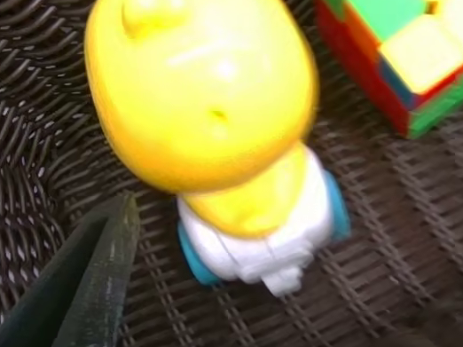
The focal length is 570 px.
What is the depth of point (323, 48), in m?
0.229
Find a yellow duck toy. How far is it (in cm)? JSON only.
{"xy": [196, 46], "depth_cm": 10.9}
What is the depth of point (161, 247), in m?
0.224
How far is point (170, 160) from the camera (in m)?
0.118
